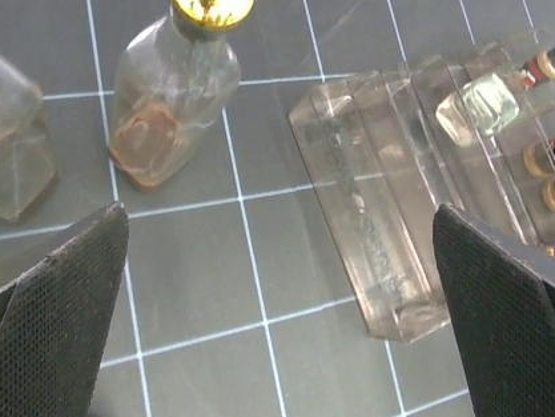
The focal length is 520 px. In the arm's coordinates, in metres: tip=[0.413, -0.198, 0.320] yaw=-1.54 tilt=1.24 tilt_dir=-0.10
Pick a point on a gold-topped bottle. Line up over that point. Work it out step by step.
Gold-topped bottle: at (179, 68)
Where the gripper would land: (152, 293)
Offset right in the image ≈ -0.019 m (measured in the arm's xy plane; from this camera angle, the point appears right of the landing spot)
Offset up in the image ≈ 0.090 m
Image right, in the arm's axes = (cos(yaw), sin(yaw)) = (cos(-1.54), sin(-1.54)) = (0.031, -1.000)
Image up, in the arm's axes = (-sin(yaw), cos(yaw)) = (1.000, 0.031)
Move = offset right × image right + offset up × image up = -0.019 × (0.031, -1.000) + 0.090 × (1.000, 0.031) = (0.089, 0.022) m
Goal = tip + move = (0.413, -0.198) + (0.089, 0.022) = (0.502, -0.176) m
Distance to move = √(0.089² + 0.022²) = 0.092 m
Lined up already (within 0.02 m)? 0.092 ≥ 0.02, so no
